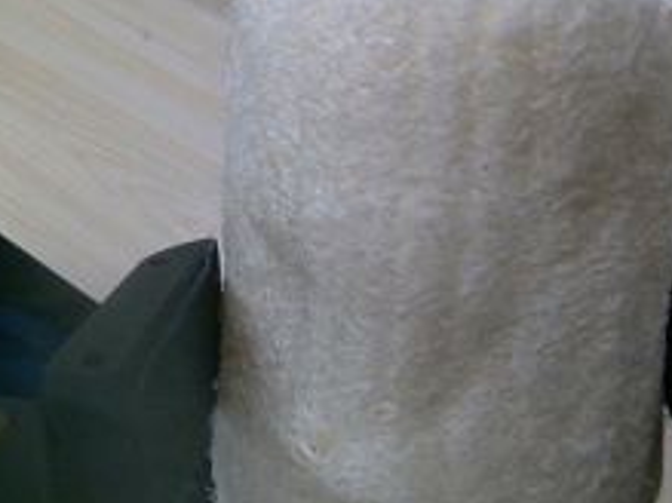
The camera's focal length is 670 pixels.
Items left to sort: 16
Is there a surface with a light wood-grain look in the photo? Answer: Yes, a pale surface with a wood-grain look is visible at the upper left.
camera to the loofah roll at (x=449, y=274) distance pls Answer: 0.069 m.
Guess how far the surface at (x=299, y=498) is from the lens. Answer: 0.080 m.
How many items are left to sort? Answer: There are 16 items left to sort.
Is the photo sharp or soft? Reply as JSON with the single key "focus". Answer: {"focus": "soft"}
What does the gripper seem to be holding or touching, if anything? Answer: The dark gripper part at the left appears to be against a large, off-white, fibrous object.
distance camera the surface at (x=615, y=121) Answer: 0.066 m.
